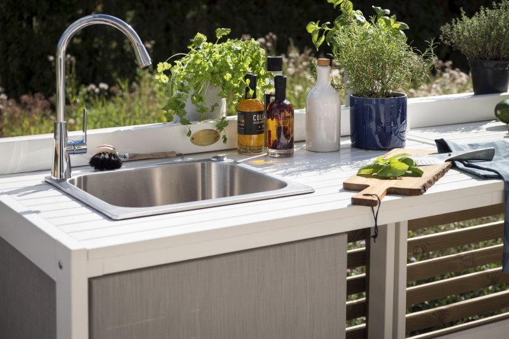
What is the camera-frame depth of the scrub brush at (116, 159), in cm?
319.3
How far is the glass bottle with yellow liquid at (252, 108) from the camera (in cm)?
344.5
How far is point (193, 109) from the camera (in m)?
3.597
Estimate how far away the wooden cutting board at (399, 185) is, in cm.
282.0
